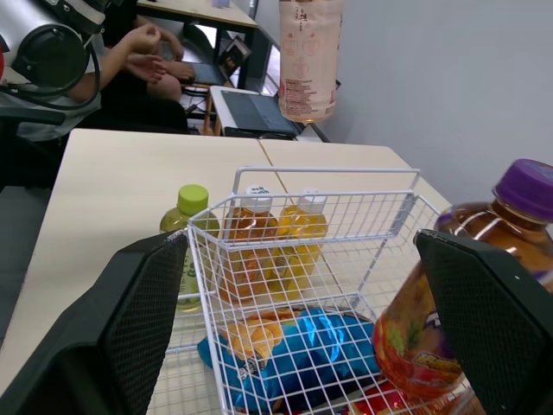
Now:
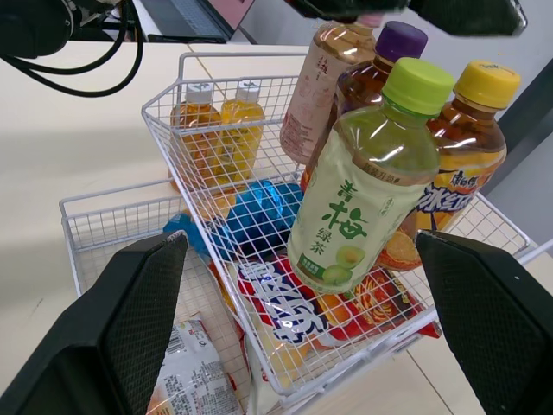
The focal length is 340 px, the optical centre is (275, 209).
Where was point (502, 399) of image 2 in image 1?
on the gripper
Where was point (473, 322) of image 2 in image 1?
on the gripper
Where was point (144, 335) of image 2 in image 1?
on the gripper
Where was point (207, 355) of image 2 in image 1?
out of view
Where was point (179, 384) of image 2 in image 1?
out of view
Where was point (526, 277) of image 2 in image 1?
on the gripper
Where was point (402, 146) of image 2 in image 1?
hidden
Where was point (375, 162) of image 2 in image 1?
hidden
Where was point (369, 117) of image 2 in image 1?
hidden
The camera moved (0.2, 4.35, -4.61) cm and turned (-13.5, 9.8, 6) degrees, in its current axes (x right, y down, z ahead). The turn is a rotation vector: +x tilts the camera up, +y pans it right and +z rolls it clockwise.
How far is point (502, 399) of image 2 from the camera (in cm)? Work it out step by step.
Match in image 1: it moves with the camera, so can't triangulate
Estimated depth ≈ 6.6 cm
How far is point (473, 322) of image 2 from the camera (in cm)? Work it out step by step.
Match in image 1: it moves with the camera, so can't triangulate
Estimated depth ≈ 7.5 cm
